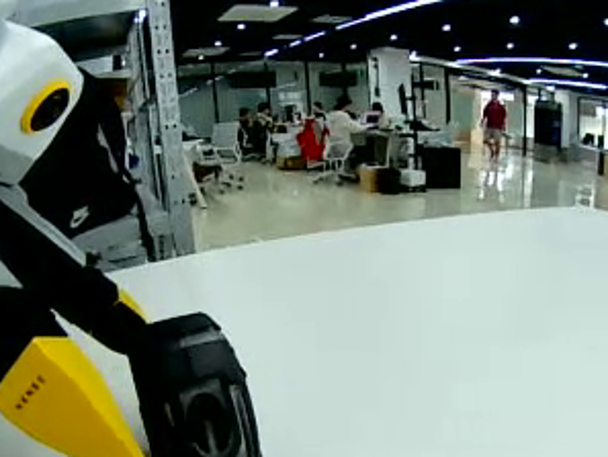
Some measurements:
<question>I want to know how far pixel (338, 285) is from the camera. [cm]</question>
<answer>43 centimetres</answer>
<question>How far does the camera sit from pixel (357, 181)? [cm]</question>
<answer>487 centimetres</answer>
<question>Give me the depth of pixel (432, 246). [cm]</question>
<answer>55 centimetres</answer>
